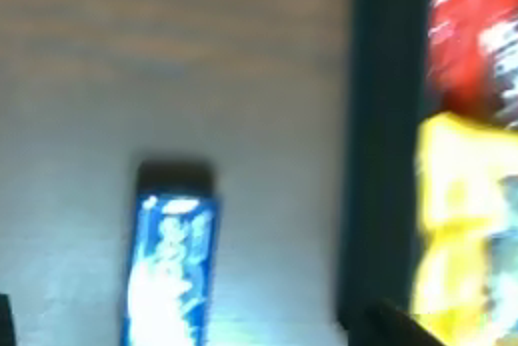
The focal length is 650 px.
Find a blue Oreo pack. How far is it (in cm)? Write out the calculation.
Location: (175, 237)
Endpoints: (130, 273), (211, 281)
Size in the image = sqrt((211 - 130)^2 + (281 - 273)^2) = 81 px
Real size: about 3.7 cm
Depth = focal length * real size / size in the image = 650 * 3.7 / 81 = 29.7 cm
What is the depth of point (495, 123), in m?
0.24
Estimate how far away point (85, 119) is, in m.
0.30
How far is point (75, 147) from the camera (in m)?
0.30
